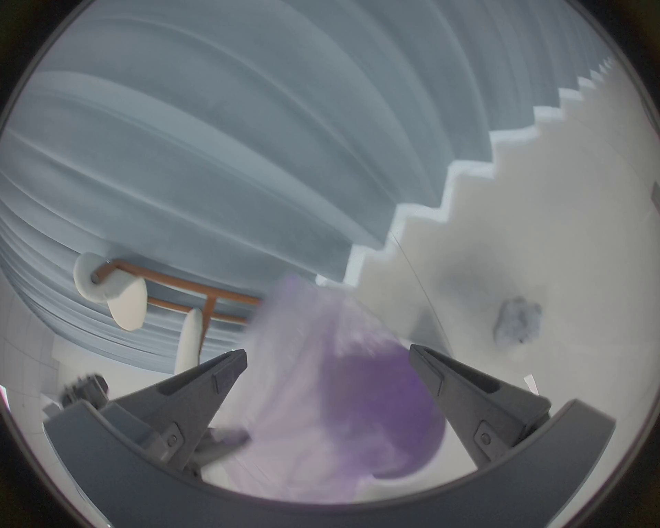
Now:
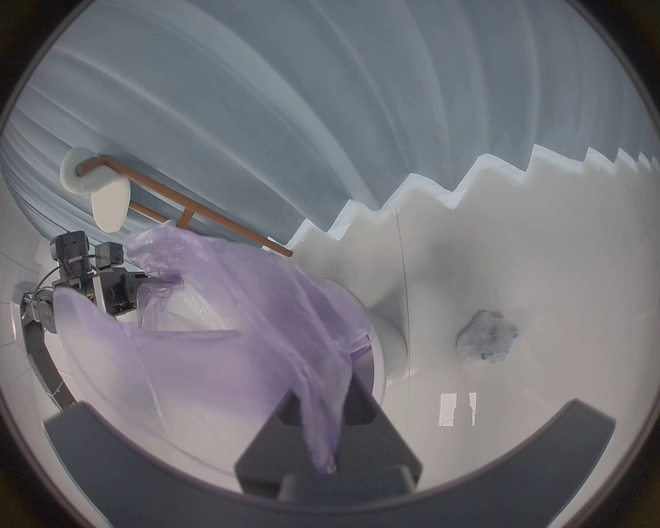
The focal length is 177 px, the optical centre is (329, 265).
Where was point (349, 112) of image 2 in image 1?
[333, 176]
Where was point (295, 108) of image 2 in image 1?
[289, 188]
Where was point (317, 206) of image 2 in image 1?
[328, 262]
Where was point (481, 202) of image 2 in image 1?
[467, 206]
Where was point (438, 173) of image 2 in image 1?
[422, 197]
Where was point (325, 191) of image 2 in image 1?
[330, 246]
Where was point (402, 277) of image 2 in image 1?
[425, 300]
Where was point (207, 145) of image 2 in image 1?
[212, 235]
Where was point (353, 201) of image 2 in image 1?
[356, 246]
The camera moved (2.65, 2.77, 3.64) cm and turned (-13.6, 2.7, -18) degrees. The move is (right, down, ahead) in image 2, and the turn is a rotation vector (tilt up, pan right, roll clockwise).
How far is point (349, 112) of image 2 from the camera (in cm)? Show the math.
Same point in image 1: (333, 176)
Lens distortion: too large to triangulate
Depth by eye ~ 26.2 cm
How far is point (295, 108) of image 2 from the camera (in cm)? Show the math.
Same point in image 1: (289, 188)
Lens distortion: too large to triangulate
Depth by eye ~ 23.7 cm
